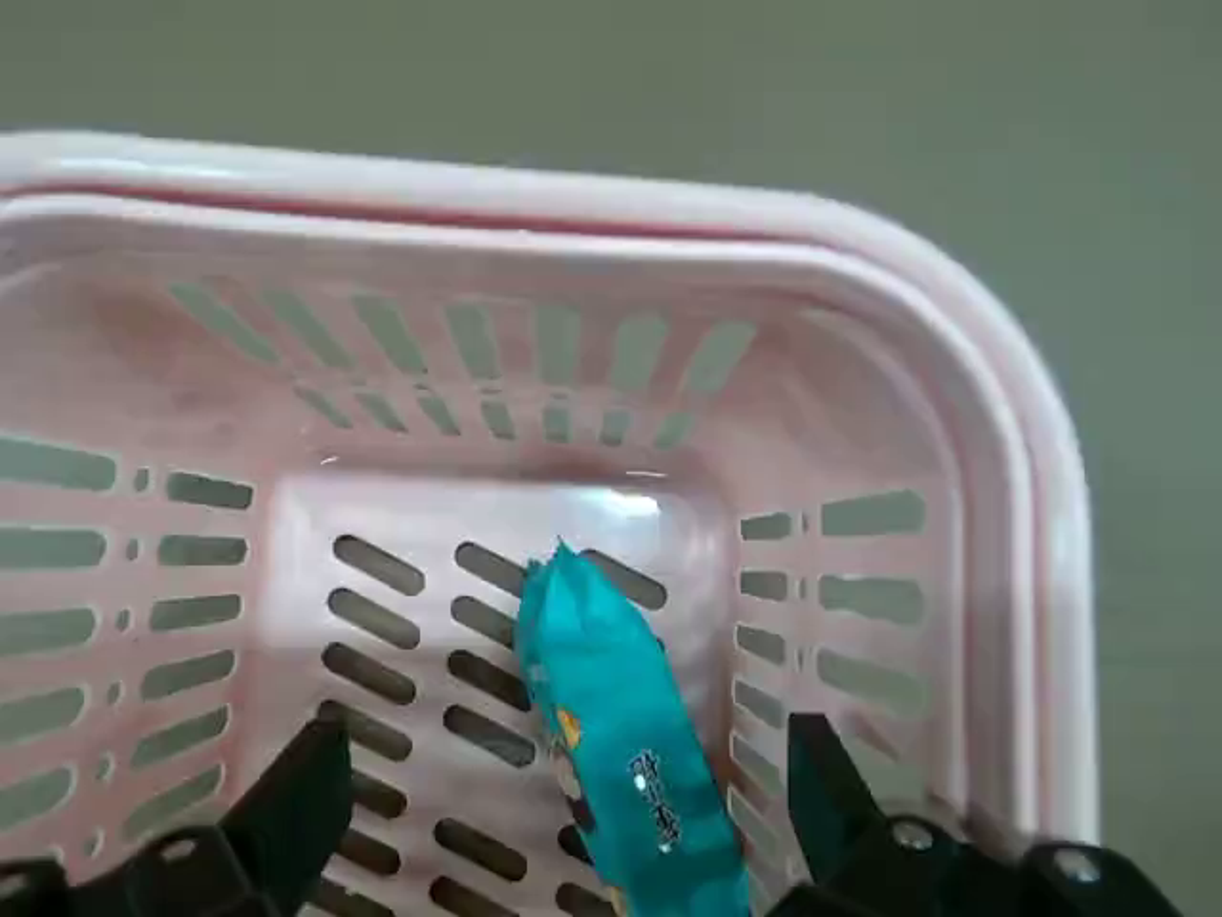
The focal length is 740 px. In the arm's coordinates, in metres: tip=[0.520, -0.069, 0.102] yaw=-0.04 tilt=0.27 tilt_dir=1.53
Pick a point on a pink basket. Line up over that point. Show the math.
Pink basket: pixel (917, 480)
Going straight down, the gripper lands at: (583, 685)
Gap right in the picture ≈ 0.058 m
Gap up in the picture ≈ 0.044 m
Picture right, in the arm's axes = (cos(yaw), sin(yaw)) = (cos(-0.04), sin(-0.04)) = (0.999, -0.040)
Picture up, in the arm's axes = (-sin(yaw), cos(yaw)) = (0.040, 0.999)
Move = gap right * picture right + gap up * picture up = 0.058 * (0.999, -0.040) + 0.044 * (0.040, 0.999) = (0.060, 0.042) m
Target = tip + move = (0.520, -0.069) + (0.060, 0.042) = (0.580, -0.027) m
Distance to move = sqrt(0.060^2 + 0.042^2) = 0.073 m
Lined up already (within 0.02 m)? 0.073 >= 0.02, so no
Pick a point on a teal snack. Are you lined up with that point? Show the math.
Teal snack: pixel (621, 746)
Going straight down, the gripper lands at: (583, 685)
Gap right in the picture ≈ 0.011 m
Gap up in the picture ≈ -0.017 m
Picture right, in the arm's axes = (cos(yaw), sin(yaw)) = (cos(-0.04), sin(-0.04)) = (0.999, -0.040)
Picture up, in the arm's axes = (-sin(yaw), cos(yaw)) = (0.040, 0.999)
Move = gap right * picture right + gap up * picture up = 0.011 * (0.999, -0.040) + (-0.017) * (0.040, 0.999) = (0.010, -0.017) m
Target = tip + move = (0.520, -0.069) + (0.010, -0.017) = (0.530, -0.086) m
Distance to move = sqrt(0.010^2 + (-0.017)^2) = 0.01972 m
Lined up (within 0.02 m)? 0.01972 < 0.02, so yes
